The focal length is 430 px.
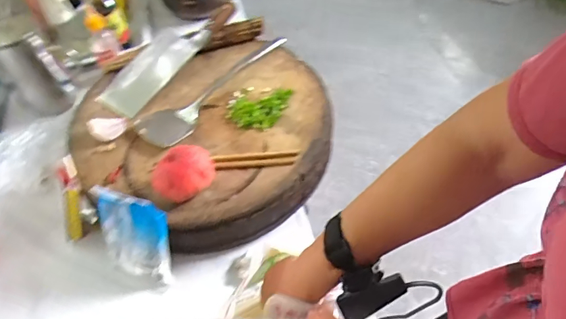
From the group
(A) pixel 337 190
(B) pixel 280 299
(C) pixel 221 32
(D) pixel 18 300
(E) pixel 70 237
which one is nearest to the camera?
(B) pixel 280 299

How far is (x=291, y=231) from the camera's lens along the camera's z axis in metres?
0.715

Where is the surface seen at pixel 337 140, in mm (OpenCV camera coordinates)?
(244, -86, 1888)

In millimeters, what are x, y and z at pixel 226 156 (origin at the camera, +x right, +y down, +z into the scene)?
(-94, -5, 708)

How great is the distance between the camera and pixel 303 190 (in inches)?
27.67

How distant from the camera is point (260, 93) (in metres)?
0.824

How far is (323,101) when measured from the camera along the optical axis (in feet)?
2.604

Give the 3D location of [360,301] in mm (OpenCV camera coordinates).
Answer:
(77, 139, 418)

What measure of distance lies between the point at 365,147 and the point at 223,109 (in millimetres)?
1193

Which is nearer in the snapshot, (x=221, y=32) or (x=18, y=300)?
(x=18, y=300)

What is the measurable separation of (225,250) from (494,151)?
473 mm

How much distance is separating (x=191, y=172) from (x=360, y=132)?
1.421m

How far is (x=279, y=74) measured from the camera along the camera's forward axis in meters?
0.857

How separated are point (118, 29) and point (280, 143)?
0.615m

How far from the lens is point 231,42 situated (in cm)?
90.9

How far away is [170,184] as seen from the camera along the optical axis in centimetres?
61.2

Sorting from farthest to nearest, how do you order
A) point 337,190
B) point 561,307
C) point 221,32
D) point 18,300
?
point 337,190 → point 221,32 → point 18,300 → point 561,307

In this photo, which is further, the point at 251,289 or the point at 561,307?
the point at 251,289

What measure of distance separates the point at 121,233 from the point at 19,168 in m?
0.292

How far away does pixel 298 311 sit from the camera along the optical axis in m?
0.458

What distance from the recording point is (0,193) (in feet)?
2.552

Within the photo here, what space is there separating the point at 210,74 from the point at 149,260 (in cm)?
41.6

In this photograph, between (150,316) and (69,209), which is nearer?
(150,316)
